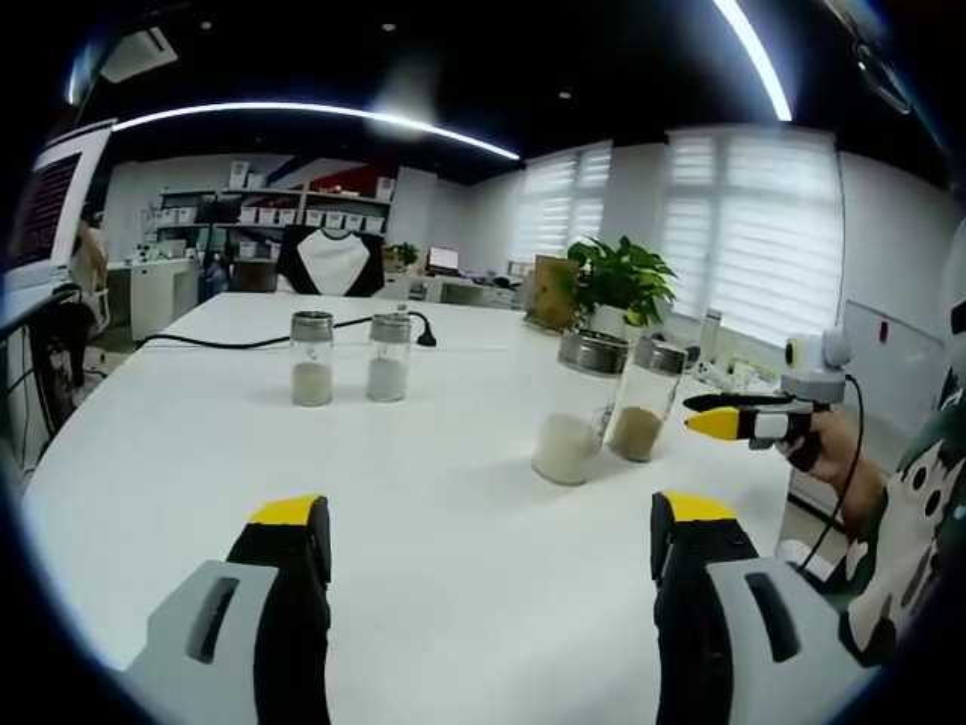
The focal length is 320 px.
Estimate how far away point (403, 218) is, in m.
4.543
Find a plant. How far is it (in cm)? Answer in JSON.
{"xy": [625, 278], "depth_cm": 87.1}
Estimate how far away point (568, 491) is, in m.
0.235
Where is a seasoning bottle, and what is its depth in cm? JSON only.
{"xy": [592, 358], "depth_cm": 22.0}
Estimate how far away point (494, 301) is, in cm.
310.9
